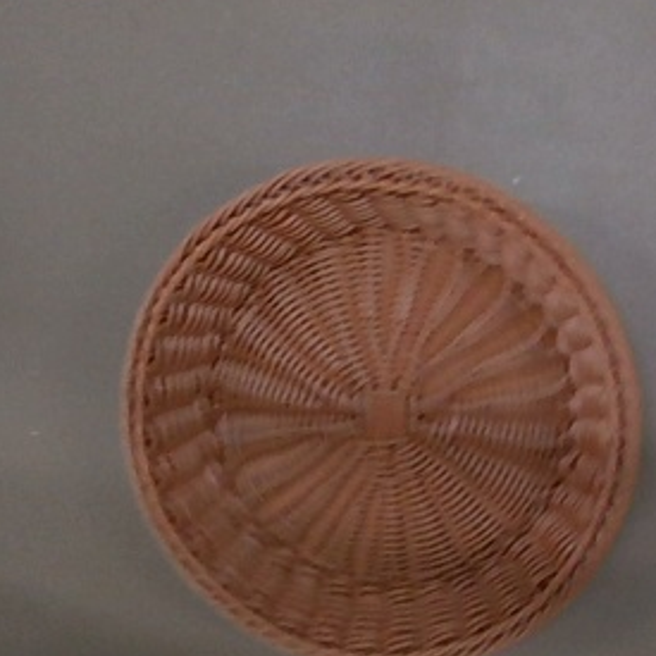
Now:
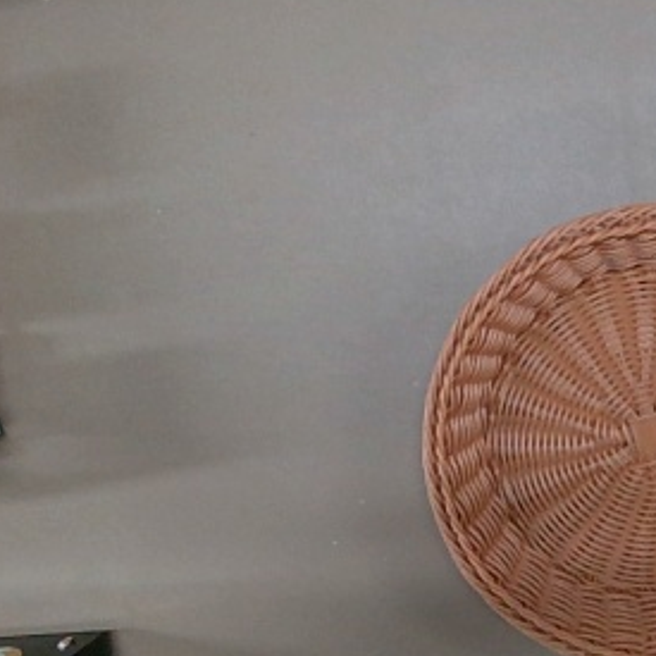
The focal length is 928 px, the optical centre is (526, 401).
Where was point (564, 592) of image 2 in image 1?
[251, 552]
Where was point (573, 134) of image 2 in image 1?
[389, 69]
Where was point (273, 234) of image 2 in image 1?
[42, 84]
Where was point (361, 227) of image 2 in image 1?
[139, 104]
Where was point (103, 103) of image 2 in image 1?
out of view
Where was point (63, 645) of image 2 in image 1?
out of view
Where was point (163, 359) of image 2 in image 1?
out of view
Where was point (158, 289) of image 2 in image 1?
out of view
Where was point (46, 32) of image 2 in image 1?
out of view
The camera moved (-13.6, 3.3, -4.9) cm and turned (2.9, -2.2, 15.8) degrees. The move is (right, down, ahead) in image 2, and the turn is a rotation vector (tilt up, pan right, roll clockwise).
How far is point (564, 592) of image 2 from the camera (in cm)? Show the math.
Same point in image 1: (251, 552)
Lens distortion: small
With the camera's turn undone = (251, 552) rotated by (-2.9, 2.2, -15.8) degrees = (344, 663)
Parallax in x = 344 - 564 = -220 px
Pixels from centre = 344 - 526 = -182 px
Depth = (focal length * move right - pixels from centre * move ahead) / parallax = (928 * (-13.6) - (-182) * (-4.9)) / (-220) = (-12620.8 - 891.8) / (-220) = -13512.6 / (-220) = 61.4 cm
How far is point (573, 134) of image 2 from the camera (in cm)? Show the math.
Same point in image 1: (389, 69)
Lens distortion: small
With the camera's turn undone = (389, 69) rotated by (-2.9, 2.2, -15.8) degrees = (350, 166)
Parallax in x = 350 - 573 = -223 px
Pixels from centre = 350 - 526 = -176 px
Depth = (focal length * move right - pixels from centre * move ahead) / parallax = (928 * (-13.6) - (-176) * (-4.9)) / (-223) = (-12620.8 - 862.4) / (-223) = -13483.2 / (-223) = 60.5 cm
